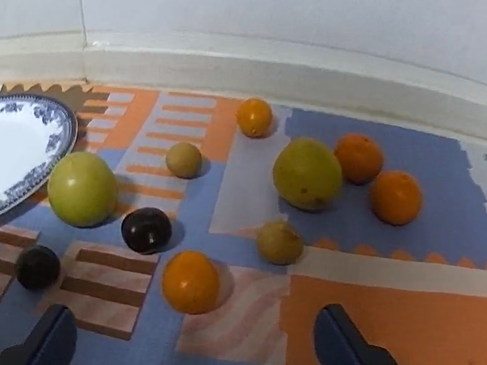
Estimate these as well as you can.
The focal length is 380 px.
**To widen the gap between the yellow-green fruit located at <307, 175> and the green fruit located at <81, 183> by moving only the green fruit located at <81, 183>, should it be shoved right or left in the image?**
left

**Which way should I slide the picture under the crop box to centre the dark round fruit located at <146, 228>, right or left?**
right

**If you extend the line from the green fruit located at <81, 183> through the yellow-green fruit located at <307, 175> beyond the yellow-green fruit located at <307, 175>, does it keep heading right or left horizontally?**
right

